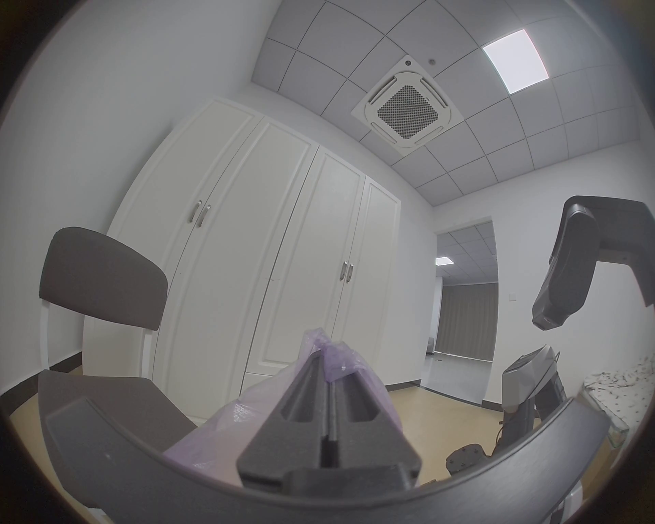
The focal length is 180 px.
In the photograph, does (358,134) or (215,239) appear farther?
(358,134)

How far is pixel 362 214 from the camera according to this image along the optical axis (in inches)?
43.94

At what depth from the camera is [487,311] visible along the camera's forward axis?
4.53m

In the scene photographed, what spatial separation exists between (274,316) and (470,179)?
291.6cm

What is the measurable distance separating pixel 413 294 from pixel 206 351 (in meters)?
2.25

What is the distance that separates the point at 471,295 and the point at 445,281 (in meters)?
1.12

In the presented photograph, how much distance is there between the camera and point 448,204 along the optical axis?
99.45 inches

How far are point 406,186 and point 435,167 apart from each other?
524 millimetres

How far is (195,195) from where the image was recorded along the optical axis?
2.128ft

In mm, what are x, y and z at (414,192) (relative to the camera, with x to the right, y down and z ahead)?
(1391, -1130, 2526)

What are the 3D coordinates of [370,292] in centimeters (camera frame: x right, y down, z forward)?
(27.1, 18.3, 107.3)

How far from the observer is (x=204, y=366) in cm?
58.7

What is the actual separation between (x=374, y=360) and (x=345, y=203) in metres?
1.01

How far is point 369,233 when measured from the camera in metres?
1.12

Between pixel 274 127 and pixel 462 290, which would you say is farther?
pixel 462 290

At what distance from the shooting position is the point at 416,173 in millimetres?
2226

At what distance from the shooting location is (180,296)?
58.5cm

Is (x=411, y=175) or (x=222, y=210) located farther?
(x=411, y=175)

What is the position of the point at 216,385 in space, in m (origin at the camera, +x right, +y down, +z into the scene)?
(-0.485, 0.535, 0.594)

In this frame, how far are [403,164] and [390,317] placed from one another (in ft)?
6.68

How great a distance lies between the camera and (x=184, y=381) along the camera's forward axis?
52.8cm

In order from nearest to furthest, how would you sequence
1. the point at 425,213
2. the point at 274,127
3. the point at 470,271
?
1. the point at 274,127
2. the point at 425,213
3. the point at 470,271

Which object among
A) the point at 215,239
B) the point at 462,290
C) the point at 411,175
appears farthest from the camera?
the point at 462,290
